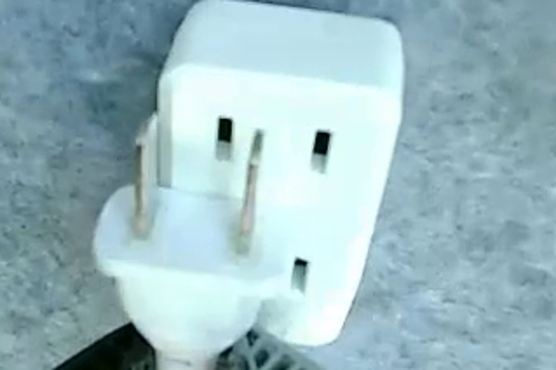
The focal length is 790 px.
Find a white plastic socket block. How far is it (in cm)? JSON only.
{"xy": [312, 77], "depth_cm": 9.9}
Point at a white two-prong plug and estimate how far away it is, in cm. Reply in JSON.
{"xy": [196, 260], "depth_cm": 10.6}
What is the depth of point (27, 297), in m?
0.15
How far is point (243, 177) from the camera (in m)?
0.11
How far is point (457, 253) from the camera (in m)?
0.12
